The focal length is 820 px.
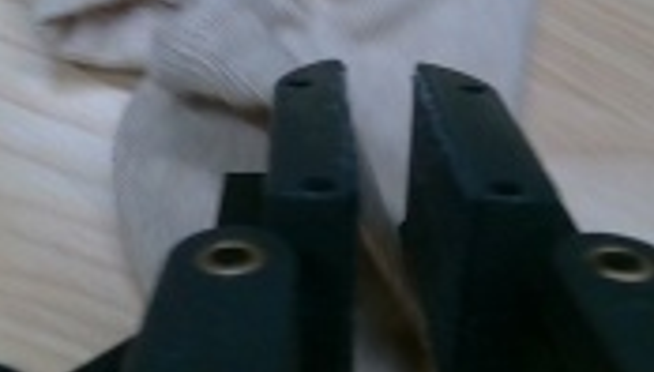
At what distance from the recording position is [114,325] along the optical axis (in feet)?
0.419

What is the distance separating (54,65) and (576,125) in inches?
3.76

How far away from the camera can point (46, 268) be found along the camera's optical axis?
0.131m

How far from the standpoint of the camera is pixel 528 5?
157mm

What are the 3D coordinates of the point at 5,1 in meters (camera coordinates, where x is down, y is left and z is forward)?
(-0.035, 0.062, 0.152)

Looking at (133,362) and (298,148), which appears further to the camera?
(298,148)

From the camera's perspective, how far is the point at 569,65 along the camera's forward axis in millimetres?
154

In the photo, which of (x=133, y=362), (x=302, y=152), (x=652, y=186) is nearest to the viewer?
(x=133, y=362)

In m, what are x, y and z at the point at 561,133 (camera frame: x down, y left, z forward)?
(-0.010, -0.042, 0.148)

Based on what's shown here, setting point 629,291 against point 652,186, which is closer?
point 629,291

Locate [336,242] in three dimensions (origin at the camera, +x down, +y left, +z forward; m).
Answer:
(0.005, -0.001, 0.076)

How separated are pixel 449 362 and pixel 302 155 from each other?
0.080ft

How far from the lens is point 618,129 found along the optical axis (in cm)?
14.9

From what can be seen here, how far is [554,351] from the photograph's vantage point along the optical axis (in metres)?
0.073

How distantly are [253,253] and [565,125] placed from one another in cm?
9.3

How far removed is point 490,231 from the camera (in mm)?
75

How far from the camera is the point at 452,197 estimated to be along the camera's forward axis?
3.14 inches

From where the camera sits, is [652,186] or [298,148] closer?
[298,148]

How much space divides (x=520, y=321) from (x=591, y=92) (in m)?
0.086

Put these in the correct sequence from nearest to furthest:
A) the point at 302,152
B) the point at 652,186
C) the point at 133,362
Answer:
the point at 133,362
the point at 302,152
the point at 652,186

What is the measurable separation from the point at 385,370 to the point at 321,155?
41mm

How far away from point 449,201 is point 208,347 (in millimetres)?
30

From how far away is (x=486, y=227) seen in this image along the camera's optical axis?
0.246 ft
